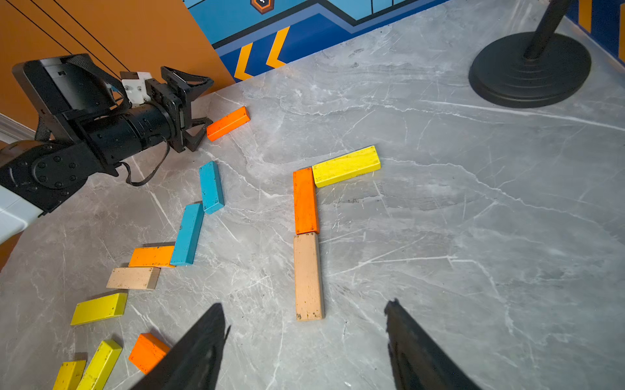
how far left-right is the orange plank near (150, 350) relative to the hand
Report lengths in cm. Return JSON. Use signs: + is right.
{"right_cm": -19.9}

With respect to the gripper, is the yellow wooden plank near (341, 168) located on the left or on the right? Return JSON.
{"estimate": "right"}

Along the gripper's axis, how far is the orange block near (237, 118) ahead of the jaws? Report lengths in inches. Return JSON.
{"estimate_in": 14.9}

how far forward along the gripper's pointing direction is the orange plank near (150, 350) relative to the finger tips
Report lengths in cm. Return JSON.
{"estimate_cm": 10.1}

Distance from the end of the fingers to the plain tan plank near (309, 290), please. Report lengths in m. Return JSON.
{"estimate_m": 0.161}

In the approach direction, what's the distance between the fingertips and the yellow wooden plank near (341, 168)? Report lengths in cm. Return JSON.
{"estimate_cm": 22.0}

